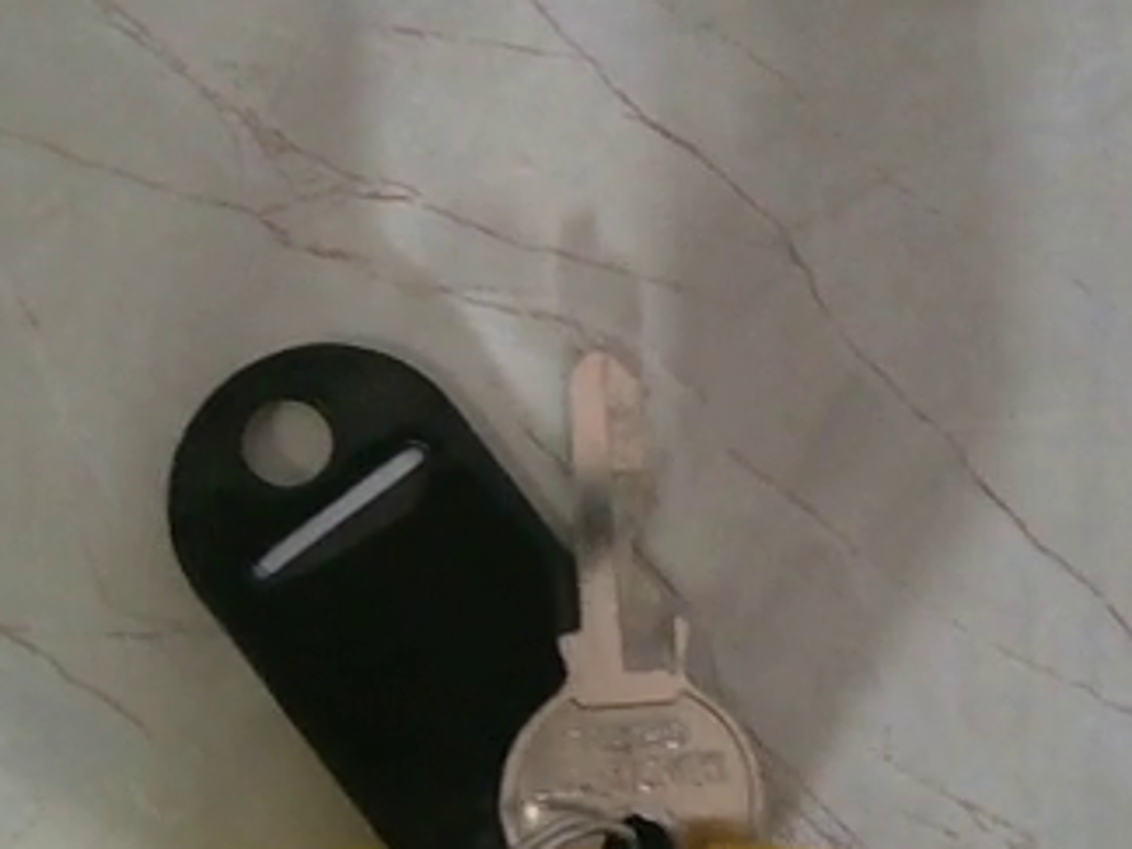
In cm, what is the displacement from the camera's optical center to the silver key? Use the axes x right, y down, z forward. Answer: (0.7, 2.3, 9.5)
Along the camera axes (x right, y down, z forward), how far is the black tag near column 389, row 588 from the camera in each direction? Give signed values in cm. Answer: (-1.0, 1.2, 9.5)
